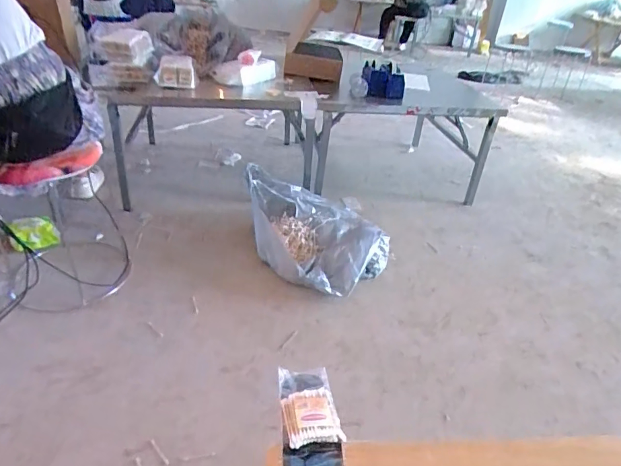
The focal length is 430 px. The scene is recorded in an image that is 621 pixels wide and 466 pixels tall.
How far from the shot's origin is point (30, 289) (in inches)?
50.77

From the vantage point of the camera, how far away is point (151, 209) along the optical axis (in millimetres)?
1794

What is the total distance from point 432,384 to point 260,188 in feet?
2.94

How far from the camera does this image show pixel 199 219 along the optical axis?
1.81 meters

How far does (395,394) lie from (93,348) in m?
0.85

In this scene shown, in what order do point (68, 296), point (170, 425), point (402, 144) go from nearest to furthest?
point (170, 425), point (68, 296), point (402, 144)

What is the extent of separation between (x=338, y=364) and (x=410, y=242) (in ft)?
2.46

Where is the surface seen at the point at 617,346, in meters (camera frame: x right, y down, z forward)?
(0.954, 0.352, 1.346)

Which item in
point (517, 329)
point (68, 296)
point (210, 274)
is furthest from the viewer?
point (210, 274)

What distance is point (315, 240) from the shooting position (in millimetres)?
1542

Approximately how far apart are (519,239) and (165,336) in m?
1.45

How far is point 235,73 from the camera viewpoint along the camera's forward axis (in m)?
1.60

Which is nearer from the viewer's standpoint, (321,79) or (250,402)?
(250,402)

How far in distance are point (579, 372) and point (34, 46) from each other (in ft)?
5.48

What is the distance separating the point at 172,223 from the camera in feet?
5.83

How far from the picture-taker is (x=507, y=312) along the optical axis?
1.47m

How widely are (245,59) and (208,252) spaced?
78.6 cm

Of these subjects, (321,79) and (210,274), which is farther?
(321,79)

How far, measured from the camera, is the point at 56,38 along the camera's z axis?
139.3 cm

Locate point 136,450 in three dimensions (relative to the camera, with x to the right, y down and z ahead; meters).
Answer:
(-0.382, 0.477, 0.950)

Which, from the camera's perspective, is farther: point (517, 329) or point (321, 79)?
point (321, 79)

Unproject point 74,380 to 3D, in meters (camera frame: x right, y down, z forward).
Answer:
(-0.614, 0.384, 1.126)

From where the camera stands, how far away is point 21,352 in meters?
1.18
